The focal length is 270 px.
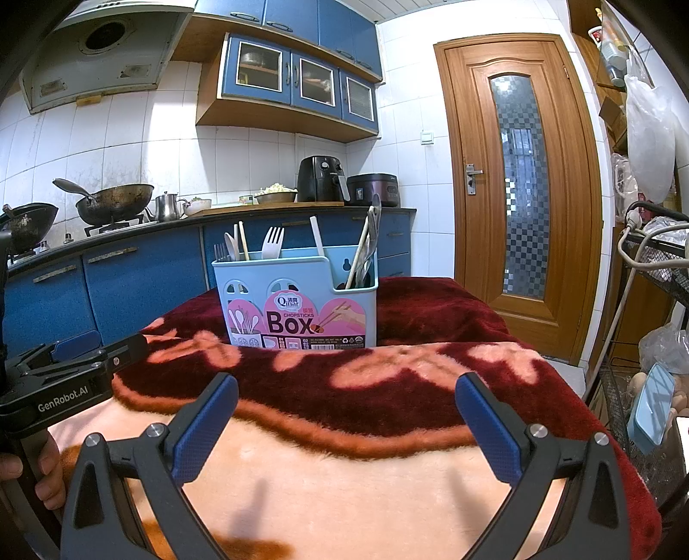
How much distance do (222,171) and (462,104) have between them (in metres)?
1.38

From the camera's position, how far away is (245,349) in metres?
0.29

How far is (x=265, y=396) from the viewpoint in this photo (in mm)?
205

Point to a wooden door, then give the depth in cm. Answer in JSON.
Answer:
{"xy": [516, 185], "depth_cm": 108.8}

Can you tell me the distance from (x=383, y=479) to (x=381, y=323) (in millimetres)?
244

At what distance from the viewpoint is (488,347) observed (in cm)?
25.1

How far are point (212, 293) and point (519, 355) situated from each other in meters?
0.59

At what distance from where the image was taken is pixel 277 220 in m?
0.87

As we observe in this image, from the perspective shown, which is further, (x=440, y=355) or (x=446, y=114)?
(x=446, y=114)

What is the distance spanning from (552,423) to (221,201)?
4.626ft

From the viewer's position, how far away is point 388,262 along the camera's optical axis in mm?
1438

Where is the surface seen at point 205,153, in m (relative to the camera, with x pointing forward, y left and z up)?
(1.029, 0.694, 0.720)

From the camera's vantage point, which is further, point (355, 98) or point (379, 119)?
point (379, 119)

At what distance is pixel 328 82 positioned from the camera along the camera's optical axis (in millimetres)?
1119

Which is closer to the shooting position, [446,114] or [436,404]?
[436,404]

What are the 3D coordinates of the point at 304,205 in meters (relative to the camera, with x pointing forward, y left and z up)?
(0.919, 0.151, 0.341)

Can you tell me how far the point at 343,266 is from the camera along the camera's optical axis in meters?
0.32

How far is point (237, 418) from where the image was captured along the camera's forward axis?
0.585 feet
